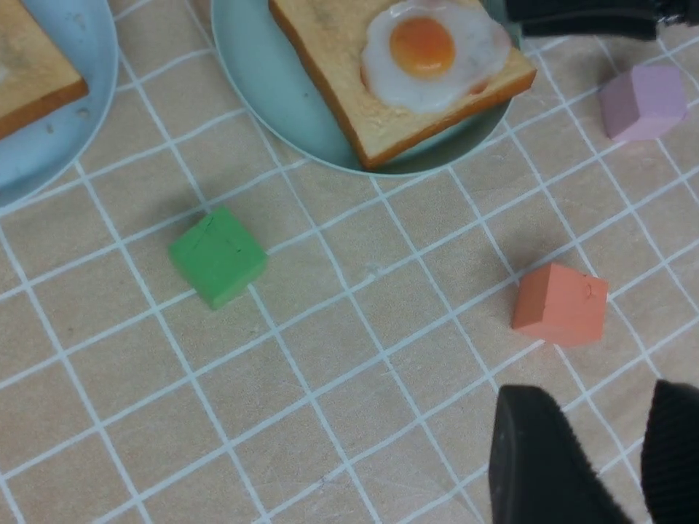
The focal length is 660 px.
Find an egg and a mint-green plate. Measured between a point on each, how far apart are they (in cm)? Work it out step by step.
Egg: at (437, 49), depth ≈ 38.0 cm
Mint-green plate: at (265, 71), depth ≈ 38.9 cm
Gap across the image ≈ 10.1 cm
Depth gap = 38.9 − 38.0 = 0.9 cm
Straight-line distance = √(gap across the image² + depth gap²) = √(10.1² + 0.9²) = 10.1 cm
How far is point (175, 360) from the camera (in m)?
0.339
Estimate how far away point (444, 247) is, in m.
0.389
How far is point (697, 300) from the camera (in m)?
0.417
